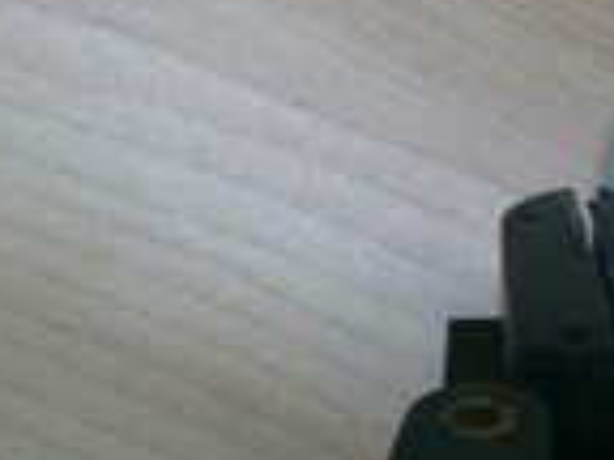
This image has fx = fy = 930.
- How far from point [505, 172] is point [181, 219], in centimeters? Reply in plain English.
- The Euclidean distance from point [181, 219] to point [505, 172] measures 5.0 centimeters.
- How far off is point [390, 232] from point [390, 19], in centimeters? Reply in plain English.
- Point [390, 19] and point [390, 232] sit about 3.5 centimeters from each other.
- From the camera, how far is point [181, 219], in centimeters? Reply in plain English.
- The distance from the camera to point [181, 219] is 14.9 centimeters.
